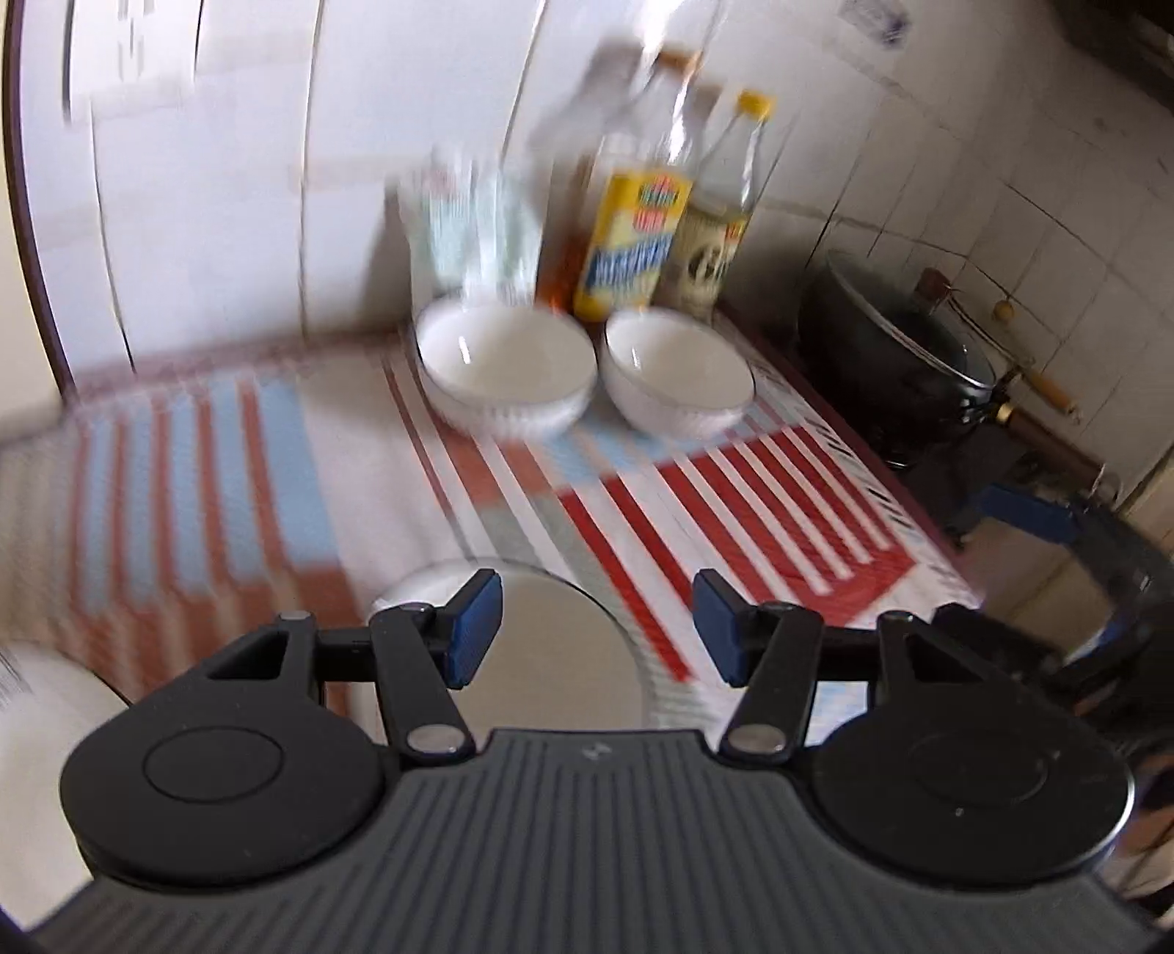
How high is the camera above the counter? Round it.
0.26 m

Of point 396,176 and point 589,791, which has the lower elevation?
point 396,176

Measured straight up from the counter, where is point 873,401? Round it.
0.02 m

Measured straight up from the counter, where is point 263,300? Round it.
0.03 m

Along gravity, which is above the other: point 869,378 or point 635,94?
point 635,94

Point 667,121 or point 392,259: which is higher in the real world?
point 667,121

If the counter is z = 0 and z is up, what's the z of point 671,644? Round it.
0.00 m

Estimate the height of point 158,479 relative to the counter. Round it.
0.00 m

